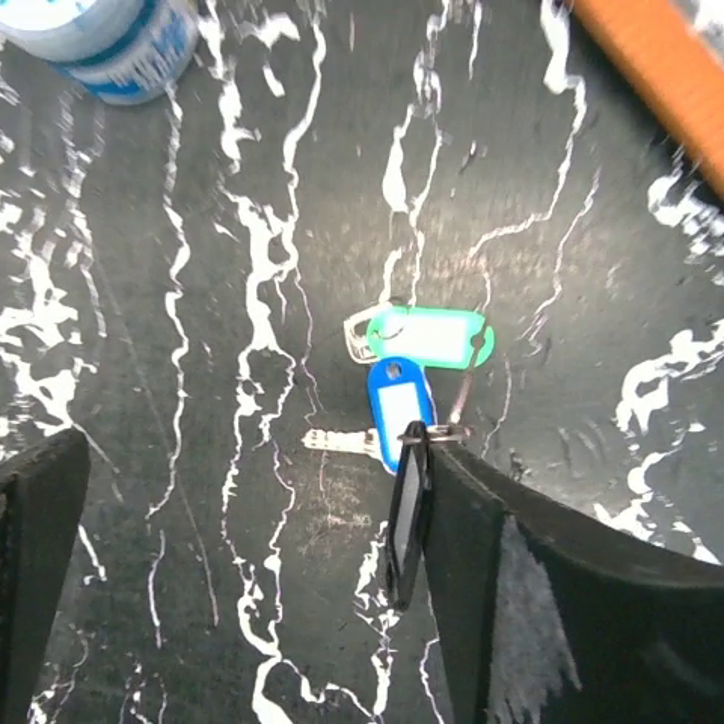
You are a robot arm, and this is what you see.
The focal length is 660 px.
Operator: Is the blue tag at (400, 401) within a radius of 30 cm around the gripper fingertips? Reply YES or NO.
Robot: YES
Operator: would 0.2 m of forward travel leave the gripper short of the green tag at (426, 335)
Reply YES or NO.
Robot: NO
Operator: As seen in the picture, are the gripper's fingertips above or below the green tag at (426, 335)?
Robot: below
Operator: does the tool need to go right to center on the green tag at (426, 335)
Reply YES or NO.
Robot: YES
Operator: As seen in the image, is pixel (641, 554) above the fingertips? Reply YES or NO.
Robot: NO
